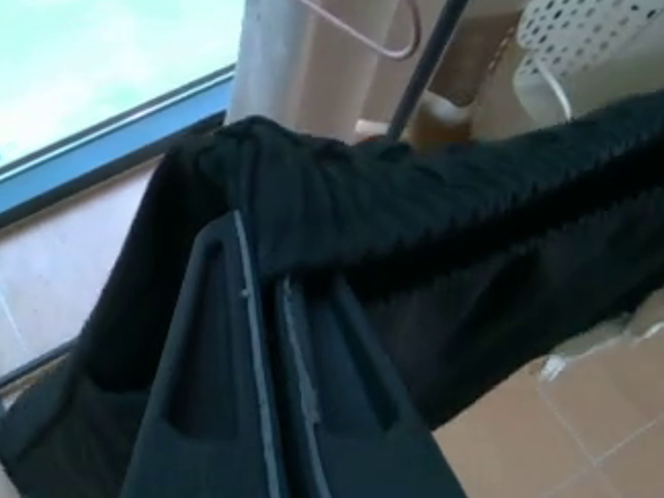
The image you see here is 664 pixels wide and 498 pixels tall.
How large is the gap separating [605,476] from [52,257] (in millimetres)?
1133

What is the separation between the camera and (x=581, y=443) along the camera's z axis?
4.412ft

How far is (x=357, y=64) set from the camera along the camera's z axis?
1.18m

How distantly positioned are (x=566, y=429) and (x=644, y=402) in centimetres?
17.3

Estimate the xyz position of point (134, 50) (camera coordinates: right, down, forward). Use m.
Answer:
(-0.369, -0.372, 1.210)

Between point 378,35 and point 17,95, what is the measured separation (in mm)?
629

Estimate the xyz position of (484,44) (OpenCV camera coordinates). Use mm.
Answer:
(304, -424, 1473)

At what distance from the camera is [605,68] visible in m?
1.61

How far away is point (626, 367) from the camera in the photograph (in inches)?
56.42

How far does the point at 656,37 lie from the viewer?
1.51 m

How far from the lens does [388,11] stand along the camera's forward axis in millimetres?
1085

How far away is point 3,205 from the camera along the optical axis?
125.2cm

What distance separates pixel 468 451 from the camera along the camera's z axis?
1.29 metres

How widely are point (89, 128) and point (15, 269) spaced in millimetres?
326

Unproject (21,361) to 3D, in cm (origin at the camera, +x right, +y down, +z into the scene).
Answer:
(-58.5, 21.3, 117.9)

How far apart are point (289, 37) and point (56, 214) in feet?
2.16

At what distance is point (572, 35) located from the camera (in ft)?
5.08

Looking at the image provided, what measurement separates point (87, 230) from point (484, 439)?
2.874 feet
